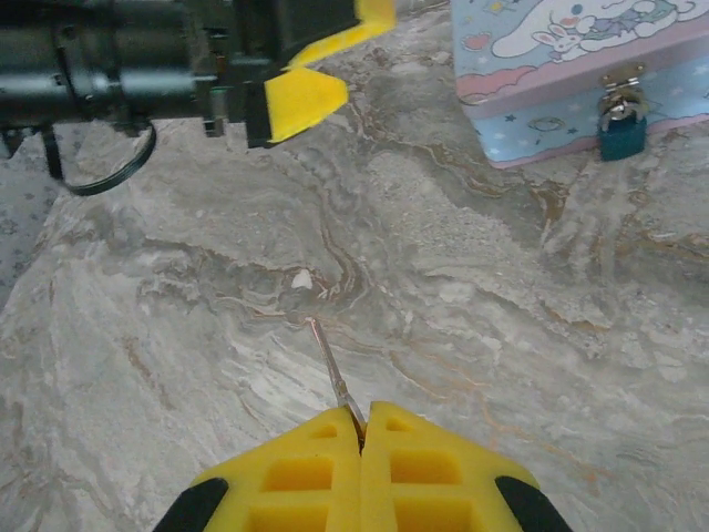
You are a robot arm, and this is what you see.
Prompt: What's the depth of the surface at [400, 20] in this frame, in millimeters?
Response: 435 mm

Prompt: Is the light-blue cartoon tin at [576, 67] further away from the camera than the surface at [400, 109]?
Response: no

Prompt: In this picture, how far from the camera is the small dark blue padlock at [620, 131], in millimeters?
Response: 257 mm

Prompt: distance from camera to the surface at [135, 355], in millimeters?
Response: 435 mm

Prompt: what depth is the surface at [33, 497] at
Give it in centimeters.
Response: 42.8 cm

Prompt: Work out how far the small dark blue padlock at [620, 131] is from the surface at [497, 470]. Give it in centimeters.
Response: 26.1 cm

